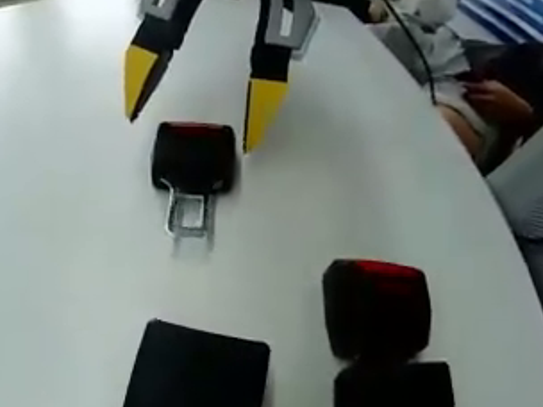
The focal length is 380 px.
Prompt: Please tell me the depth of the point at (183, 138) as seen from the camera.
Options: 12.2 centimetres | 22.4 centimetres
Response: 22.4 centimetres

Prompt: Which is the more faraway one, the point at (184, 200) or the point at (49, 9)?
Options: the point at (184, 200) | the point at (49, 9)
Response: the point at (49, 9)

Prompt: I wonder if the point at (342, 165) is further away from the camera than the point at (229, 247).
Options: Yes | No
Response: Yes

